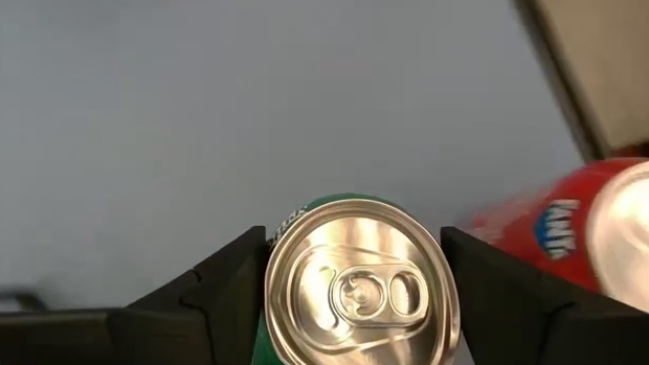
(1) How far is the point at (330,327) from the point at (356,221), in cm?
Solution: 3.0
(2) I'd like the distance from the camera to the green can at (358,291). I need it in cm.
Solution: 9.2
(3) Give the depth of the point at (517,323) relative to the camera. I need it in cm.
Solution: 6.9
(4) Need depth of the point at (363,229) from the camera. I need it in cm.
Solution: 10.0
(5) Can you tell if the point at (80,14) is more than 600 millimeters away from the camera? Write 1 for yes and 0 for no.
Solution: 0
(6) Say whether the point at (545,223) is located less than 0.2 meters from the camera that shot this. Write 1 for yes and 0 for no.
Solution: 1
